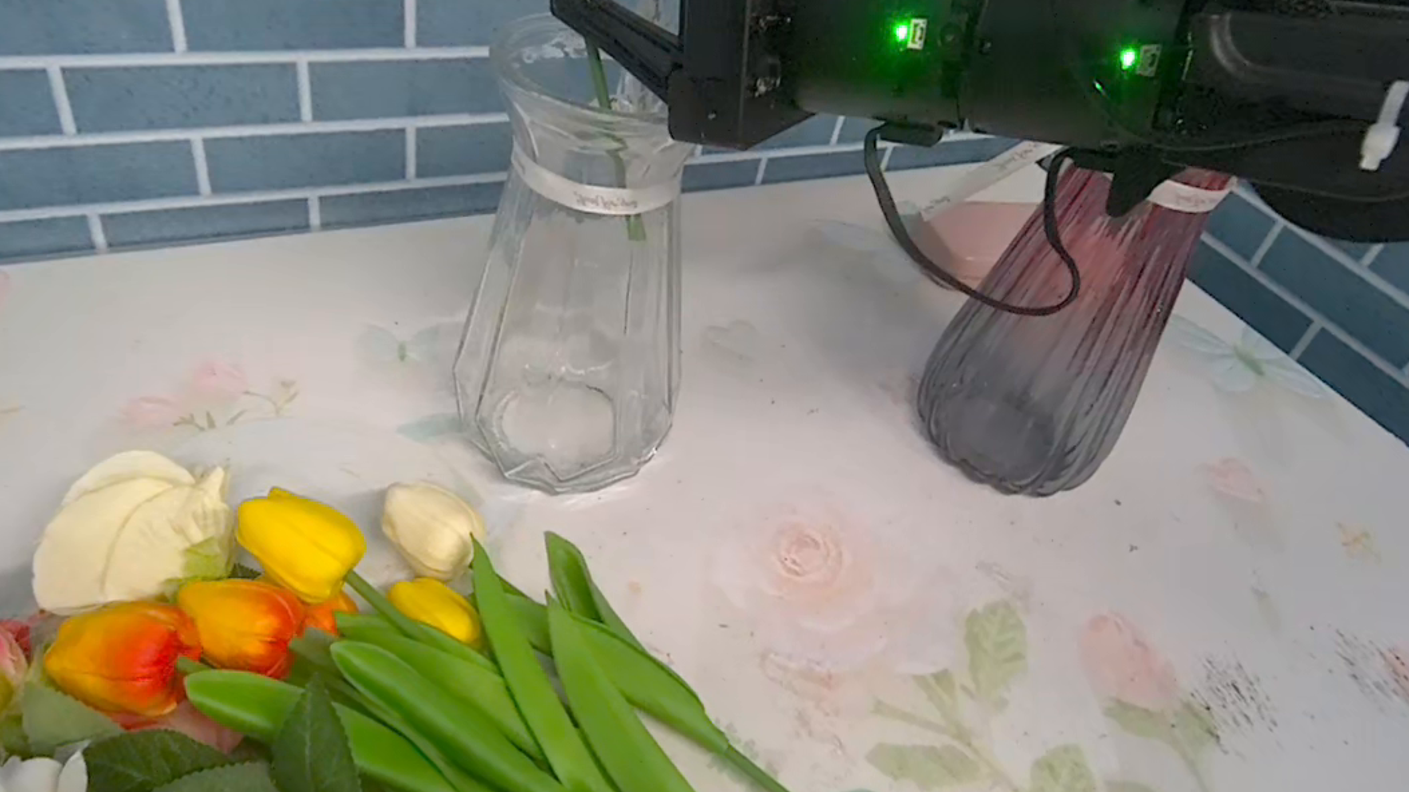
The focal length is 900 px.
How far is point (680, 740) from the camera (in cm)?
35.9
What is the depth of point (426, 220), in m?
0.61
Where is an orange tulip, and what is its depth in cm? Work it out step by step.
Pixel: (110, 662)
Edges: (58, 630), (180, 674)
Apparent span = √((180 − 58)² + (674 − 630)²) = 130 px
Actual span ≈ 4.1 cm
Depth = focal length × actual span ÷ apparent span = 900 × 4.1 ÷ 130 = 28.4 cm
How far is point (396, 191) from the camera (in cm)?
59.1
